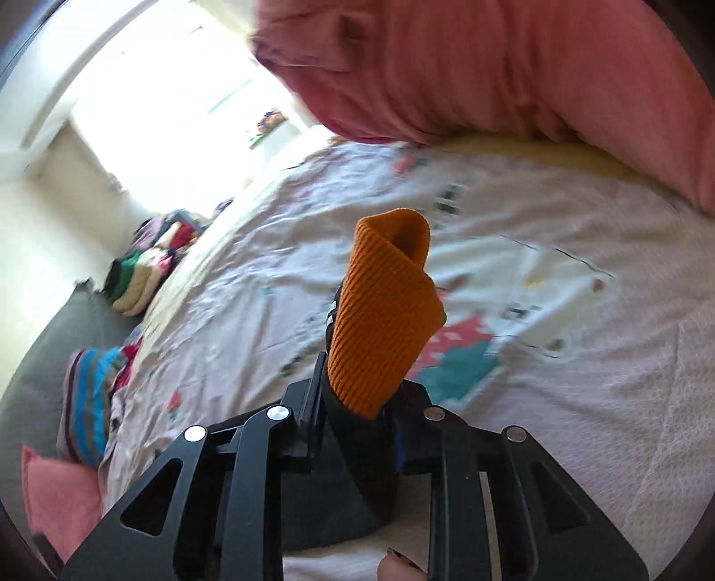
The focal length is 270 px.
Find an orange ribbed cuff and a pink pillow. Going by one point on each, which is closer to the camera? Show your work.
Orange ribbed cuff: at (391, 311), depth ≈ 7.5 cm
Pink pillow: at (465, 79), depth ≈ 20.3 cm
Comparison: 7.5 < 20.3
Answer: orange ribbed cuff
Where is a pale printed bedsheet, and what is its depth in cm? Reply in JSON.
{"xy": [567, 317], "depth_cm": 12.6}
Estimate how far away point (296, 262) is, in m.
0.38
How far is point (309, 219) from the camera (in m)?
0.41
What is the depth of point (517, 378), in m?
0.13
